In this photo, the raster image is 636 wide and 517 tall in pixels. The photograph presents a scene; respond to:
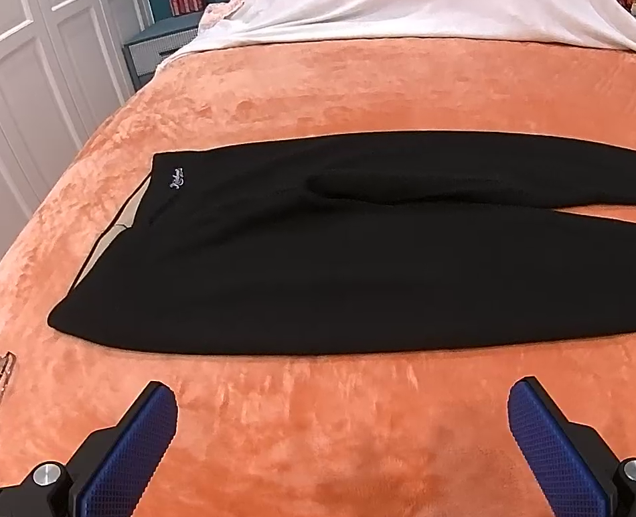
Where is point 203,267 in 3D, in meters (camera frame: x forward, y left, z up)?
(0.448, 0.127, -0.010)

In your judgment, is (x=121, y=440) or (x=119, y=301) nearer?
(x=121, y=440)

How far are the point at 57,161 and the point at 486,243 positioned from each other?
156.6cm

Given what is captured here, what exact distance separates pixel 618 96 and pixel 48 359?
1.105m

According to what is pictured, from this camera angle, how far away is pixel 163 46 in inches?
67.53

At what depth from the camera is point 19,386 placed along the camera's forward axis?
13.93 inches

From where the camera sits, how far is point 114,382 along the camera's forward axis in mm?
351

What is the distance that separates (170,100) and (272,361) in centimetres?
71.8

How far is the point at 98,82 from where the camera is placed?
1560mm

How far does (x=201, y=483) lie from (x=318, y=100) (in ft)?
2.132

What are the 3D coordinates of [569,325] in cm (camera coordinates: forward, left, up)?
(33.5, -23.6, -6.2)

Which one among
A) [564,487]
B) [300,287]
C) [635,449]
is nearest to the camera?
[564,487]

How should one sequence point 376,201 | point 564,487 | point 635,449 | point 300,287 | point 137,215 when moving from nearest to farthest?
point 564,487 < point 635,449 < point 300,287 < point 376,201 < point 137,215

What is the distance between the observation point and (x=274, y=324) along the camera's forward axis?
383 millimetres

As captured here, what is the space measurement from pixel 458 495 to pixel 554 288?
0.225 metres

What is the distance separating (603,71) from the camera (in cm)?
78.3

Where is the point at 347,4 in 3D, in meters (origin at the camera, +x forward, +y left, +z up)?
(1.027, -0.073, 0.731)

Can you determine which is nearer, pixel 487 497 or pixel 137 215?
pixel 487 497

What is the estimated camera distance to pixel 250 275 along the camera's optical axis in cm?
43.1

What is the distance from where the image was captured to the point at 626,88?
716mm

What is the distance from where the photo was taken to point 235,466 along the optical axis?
28.2cm

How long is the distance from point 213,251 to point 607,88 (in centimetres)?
88.9

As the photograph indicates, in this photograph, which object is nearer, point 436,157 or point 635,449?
point 635,449
